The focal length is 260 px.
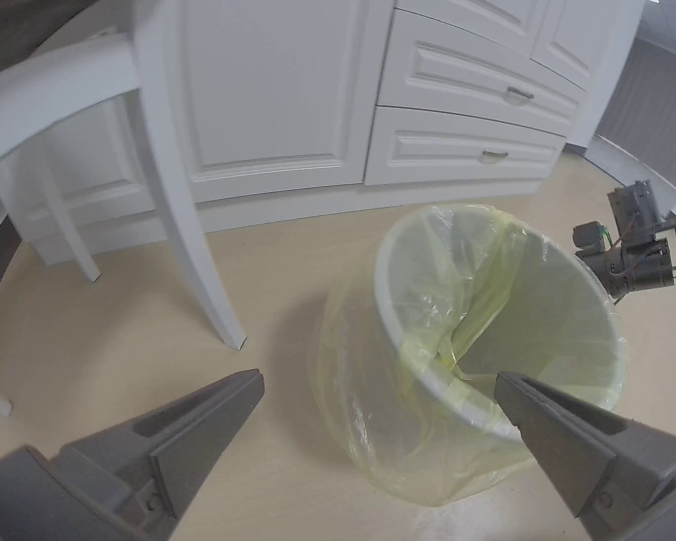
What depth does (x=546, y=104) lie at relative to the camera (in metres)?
0.502

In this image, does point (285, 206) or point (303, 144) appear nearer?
point (303, 144)

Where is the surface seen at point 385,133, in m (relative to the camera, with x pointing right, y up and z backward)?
(0.092, 0.285, -0.481)

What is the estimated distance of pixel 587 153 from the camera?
1.529 meters

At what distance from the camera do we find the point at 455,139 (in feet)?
1.753

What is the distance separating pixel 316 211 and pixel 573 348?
54.5cm

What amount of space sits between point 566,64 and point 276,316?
98.6 centimetres

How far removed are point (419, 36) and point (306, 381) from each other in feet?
1.990

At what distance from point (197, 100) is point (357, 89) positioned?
27.6 cm

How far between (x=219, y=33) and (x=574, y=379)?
59.9 cm

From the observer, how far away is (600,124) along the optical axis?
4.287 feet

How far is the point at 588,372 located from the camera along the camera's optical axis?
14.6cm

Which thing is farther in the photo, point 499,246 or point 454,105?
point 454,105

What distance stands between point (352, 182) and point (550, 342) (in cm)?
48.3

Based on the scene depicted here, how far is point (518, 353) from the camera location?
0.807 feet

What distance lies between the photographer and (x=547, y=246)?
0.730 feet

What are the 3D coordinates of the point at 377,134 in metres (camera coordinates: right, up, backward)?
(0.075, 0.279, -0.479)

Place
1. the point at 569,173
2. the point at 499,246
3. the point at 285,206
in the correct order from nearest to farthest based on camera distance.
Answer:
the point at 499,246, the point at 285,206, the point at 569,173

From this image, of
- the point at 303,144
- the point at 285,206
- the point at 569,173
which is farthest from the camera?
the point at 569,173

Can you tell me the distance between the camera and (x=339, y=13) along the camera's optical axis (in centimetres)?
29.1

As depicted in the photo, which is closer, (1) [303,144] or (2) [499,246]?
(2) [499,246]

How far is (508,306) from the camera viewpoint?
0.266 m

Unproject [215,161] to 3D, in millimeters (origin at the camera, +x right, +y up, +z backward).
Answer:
(-231, 193, -431)
